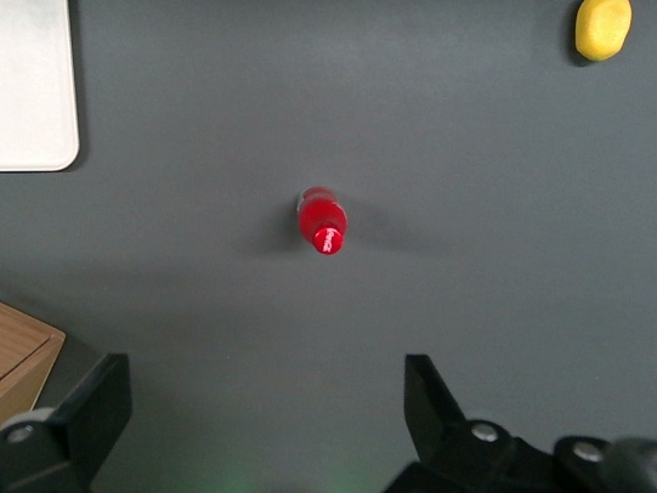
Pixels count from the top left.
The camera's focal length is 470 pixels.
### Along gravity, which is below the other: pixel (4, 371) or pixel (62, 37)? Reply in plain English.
It's pixel (62, 37).

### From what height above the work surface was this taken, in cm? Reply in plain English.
It's 60.8 centimetres up.

